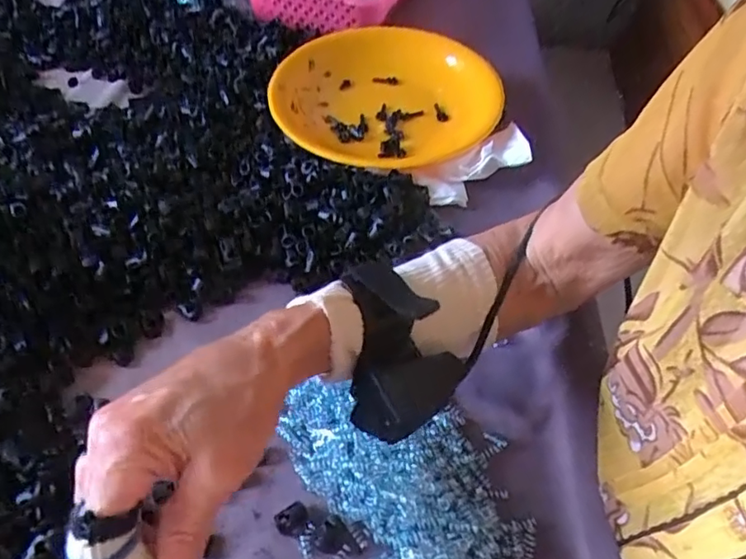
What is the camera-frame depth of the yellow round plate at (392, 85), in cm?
62.6
